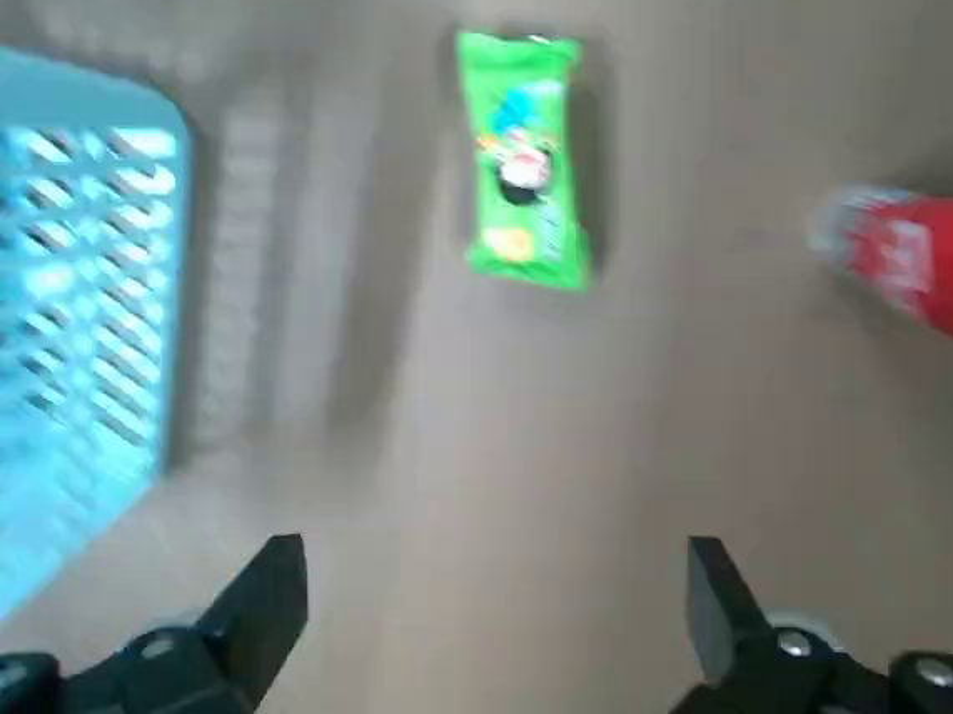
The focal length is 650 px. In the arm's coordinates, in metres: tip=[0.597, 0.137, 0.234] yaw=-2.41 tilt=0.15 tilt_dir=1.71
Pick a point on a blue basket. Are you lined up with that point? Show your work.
Blue basket: at (94, 147)
Going straight down, the gripper lands at: (555, 319)
Error right in the image: about -0.204 m
Error up in the image: about 0.099 m
Image right, in the arm's axes = (cos(yaw), sin(yaw)) = (cos(-2.41), sin(-2.41)) = (-0.744, -0.668)
Image up, in the arm's axes = (-sin(yaw), cos(yaw)) = (0.668, -0.744)
Move = error right * image right + error up * image up = -0.204 * (-0.744, -0.668) + 0.099 * (0.668, -0.744) = (0.218, 0.063) m
Target = tip + move = (0.597, 0.137) + (0.218, 0.063) = (0.815, 0.200) m
Length of the move = sqrt(0.218^2 + 0.063^2) = 0.227 m
Lined up (within 0.02 m)? 0.227 >= 0.02, so no
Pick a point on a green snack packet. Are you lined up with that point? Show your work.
Green snack packet: at (528, 231)
Going straight down, the gripper lands at: (555, 319)
Error right in the image: about -0.011 m
Error up in the image: about 0.055 m
Image right, in the arm's axes = (cos(yaw), sin(yaw)) = (cos(-2.41), sin(-2.41)) = (-0.744, -0.668)
Image up, in the arm's axes = (-sin(yaw), cos(yaw)) = (0.668, -0.744)
Move = error right * image right + error up * image up = -0.011 * (-0.744, -0.668) + 0.055 * (0.668, -0.744) = (0.045, -0.034) m
Target = tip + move = (0.597, 0.137) + (0.045, -0.034) = (0.642, 0.103) m
Length of the move = sqrt(0.045^2 + (-0.034)^2) = 0.056 m
Lined up (within 0.02 m)? 0.056 >= 0.02, so no
